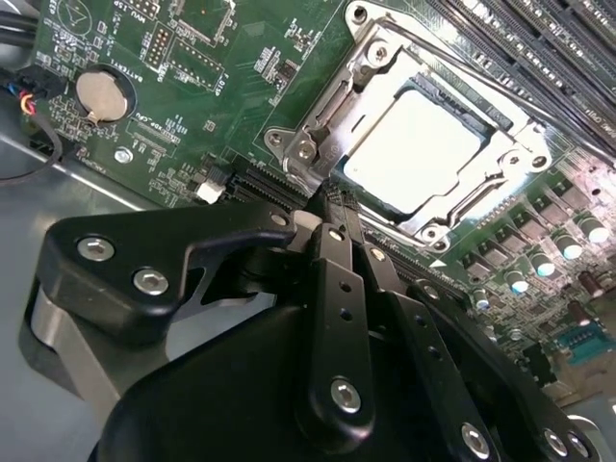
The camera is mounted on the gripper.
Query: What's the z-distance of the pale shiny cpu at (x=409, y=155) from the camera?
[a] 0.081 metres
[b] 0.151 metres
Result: [b] 0.151 metres
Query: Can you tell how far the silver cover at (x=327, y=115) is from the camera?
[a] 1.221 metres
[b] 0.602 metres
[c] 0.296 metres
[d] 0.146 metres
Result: [d] 0.146 metres
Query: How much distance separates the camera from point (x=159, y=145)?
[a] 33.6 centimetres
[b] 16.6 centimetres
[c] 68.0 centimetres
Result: [b] 16.6 centimetres
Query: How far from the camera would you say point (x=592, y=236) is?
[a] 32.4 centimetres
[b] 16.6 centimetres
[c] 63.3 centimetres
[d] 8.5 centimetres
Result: [b] 16.6 centimetres
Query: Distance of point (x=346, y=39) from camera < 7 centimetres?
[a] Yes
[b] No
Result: [b] No
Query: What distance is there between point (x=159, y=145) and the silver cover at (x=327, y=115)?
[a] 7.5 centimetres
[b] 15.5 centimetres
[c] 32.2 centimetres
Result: [a] 7.5 centimetres
